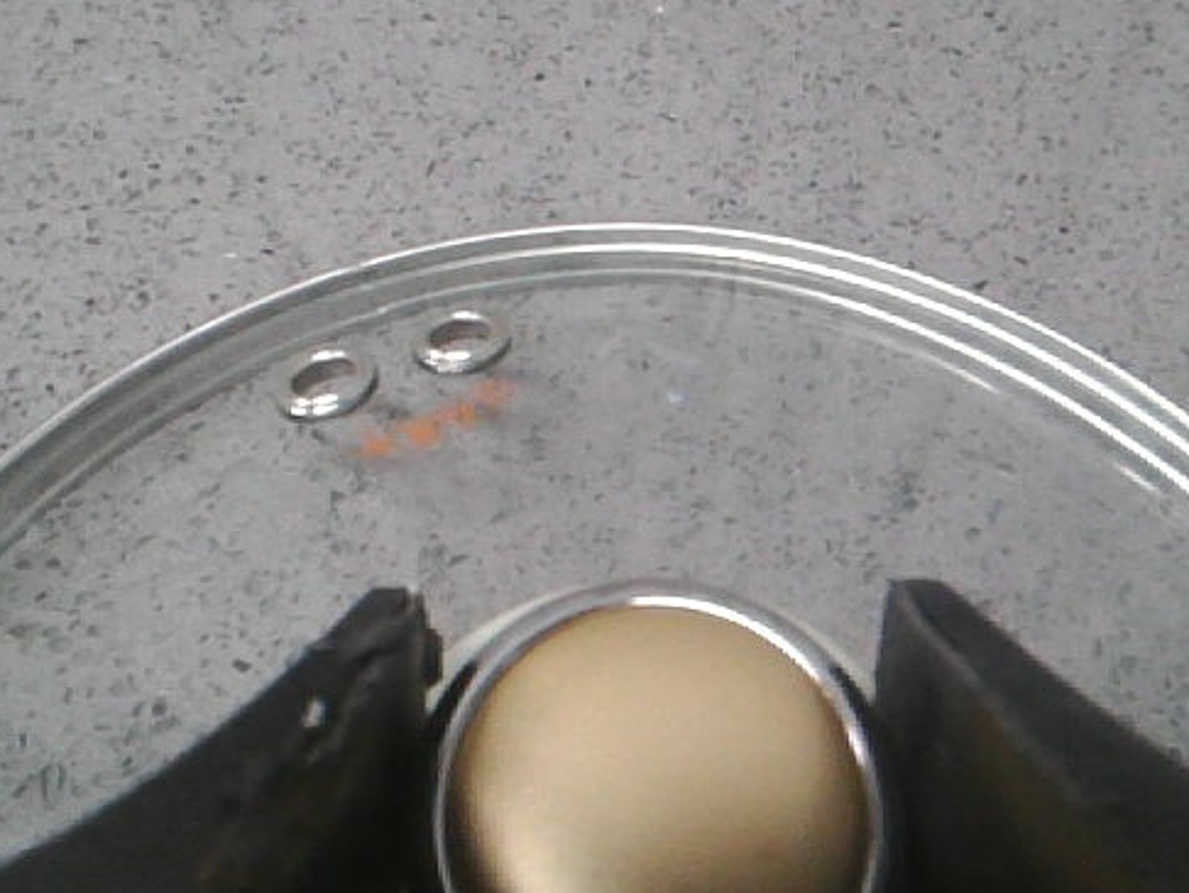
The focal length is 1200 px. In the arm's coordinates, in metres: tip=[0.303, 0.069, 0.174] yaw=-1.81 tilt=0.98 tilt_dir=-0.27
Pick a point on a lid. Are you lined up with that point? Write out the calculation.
Lid: at (512, 419)
Going straight down, the gripper lands at: (648, 726)
Offset right in the image ≈ -0.019 m
Offset up in the image ≈ 0.079 m
Image right, in the arm's axes = (cos(yaw), sin(yaw)) = (cos(-1.81), sin(-1.81)) = (-0.237, -0.972)
Image up, in the arm's axes = (-sin(yaw), cos(yaw)) = (0.972, -0.237)
Move = offset right × image right + offset up × image up = -0.019 × (-0.237, -0.972) + 0.079 × (0.972, -0.237) = (0.081, 0.000) m
Target = tip + move = (0.303, 0.069) + (0.081, 0.000) = (0.384, 0.069) m
Length of the move = √(0.081² + 0.000²) = 0.081 m
Lined up (within 0.02 m)? 0.081 ≥ 0.02, so no
